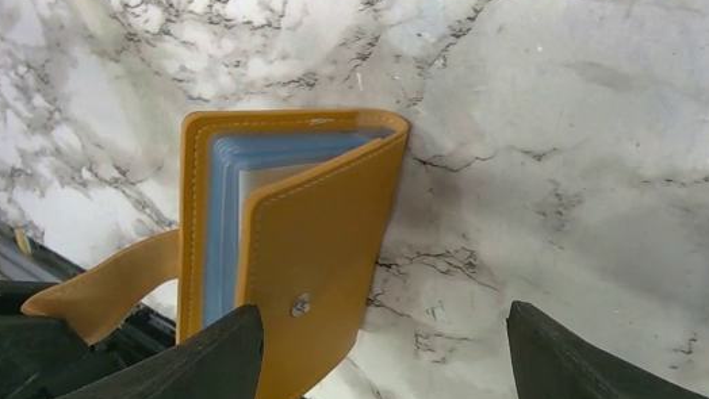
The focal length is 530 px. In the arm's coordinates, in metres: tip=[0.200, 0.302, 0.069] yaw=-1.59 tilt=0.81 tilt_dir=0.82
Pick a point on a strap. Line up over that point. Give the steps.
Strap: pixel (99, 296)
Spot straight below the gripper: (483, 254)
Offset right in the image: about -0.067 m
Offset up in the image: about 0.005 m (measured in the arm's xy plane; from this camera angle, the point appears below the landing spot)
Image right, in the arm's axes = (cos(yaw), sin(yaw)) = (cos(-1.59), sin(-1.59)) = (-0.019, -1.000)
Image up, in the arm's axes = (-sin(yaw), cos(yaw)) = (1.000, -0.019)
Move = offset right * image right + offset up * image up = -0.067 * (-0.019, -1.000) + 0.005 * (1.000, -0.019) = (0.006, 0.067) m
New position = tip + move = (0.200, 0.302) + (0.006, 0.067) = (0.206, 0.369) m
Length of the move = sqrt(0.006^2 + 0.067^2) = 0.067 m
Lined up already (within 0.02 m)? 0.067 >= 0.02, so no
